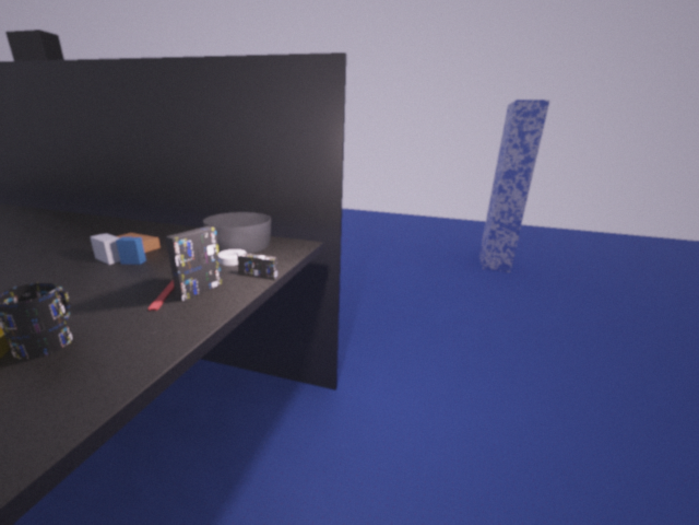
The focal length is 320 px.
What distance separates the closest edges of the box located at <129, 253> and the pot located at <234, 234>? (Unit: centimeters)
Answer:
around 15.9 cm
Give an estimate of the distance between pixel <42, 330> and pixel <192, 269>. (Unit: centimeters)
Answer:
around 24.6 cm
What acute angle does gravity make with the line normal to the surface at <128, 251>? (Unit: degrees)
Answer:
around 90°
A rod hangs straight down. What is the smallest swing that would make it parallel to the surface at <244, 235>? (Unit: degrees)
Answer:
around 5°
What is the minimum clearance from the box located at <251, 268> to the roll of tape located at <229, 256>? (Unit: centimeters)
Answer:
around 6.1 cm
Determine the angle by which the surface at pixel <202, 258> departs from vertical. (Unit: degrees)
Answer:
around 0°
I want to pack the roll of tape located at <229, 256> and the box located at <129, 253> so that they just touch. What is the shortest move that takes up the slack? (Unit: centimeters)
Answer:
around 18.6 cm
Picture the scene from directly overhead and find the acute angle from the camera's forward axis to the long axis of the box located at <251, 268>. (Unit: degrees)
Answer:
around 76°
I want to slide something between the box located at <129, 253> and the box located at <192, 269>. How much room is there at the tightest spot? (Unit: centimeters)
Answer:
around 24.1 cm
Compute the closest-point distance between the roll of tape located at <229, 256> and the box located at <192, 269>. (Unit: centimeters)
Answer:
around 10.4 cm
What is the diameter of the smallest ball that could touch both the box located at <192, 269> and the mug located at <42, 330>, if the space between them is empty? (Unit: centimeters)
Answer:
around 16.0 cm
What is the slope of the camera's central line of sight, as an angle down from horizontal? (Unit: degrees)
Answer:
around 21°
